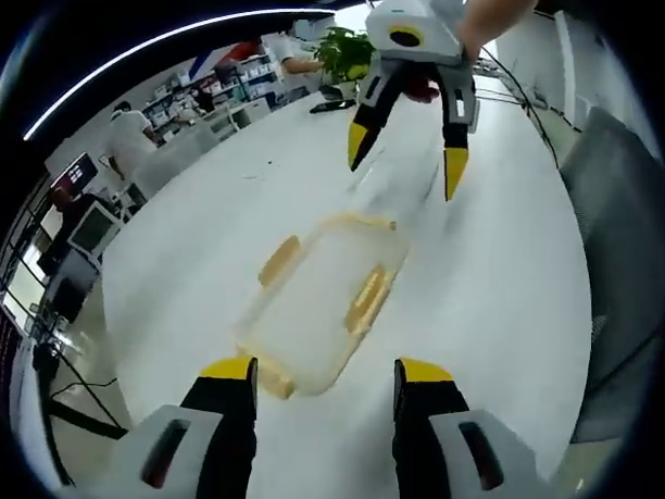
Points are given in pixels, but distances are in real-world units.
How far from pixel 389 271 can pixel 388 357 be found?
8.2 cm

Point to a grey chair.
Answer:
(624, 257)

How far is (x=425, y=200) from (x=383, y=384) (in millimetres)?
216

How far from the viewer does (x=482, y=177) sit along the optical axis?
27.4 cm

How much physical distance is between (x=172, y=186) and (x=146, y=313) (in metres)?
0.63

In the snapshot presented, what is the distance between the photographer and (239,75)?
3271 mm

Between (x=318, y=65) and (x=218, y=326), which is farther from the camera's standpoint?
(x=318, y=65)

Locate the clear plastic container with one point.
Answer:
(320, 300)

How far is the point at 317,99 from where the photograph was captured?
993 mm

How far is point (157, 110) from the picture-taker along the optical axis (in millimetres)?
3269

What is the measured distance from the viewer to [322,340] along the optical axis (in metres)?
0.18

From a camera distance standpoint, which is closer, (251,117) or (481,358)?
(481,358)

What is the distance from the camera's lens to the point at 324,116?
67.0 centimetres

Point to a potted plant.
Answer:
(347, 52)

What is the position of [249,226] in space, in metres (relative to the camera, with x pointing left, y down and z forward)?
(0.124, -0.034, 0.327)

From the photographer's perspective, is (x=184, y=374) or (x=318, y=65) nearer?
(x=184, y=374)

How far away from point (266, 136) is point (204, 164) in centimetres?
25.6

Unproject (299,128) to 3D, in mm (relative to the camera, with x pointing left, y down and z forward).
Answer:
(99, -369, 630)

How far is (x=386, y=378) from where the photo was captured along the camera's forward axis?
0.15 metres

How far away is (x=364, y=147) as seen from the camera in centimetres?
20.9

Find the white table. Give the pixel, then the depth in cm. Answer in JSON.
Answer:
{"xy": [493, 311], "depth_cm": 15.5}
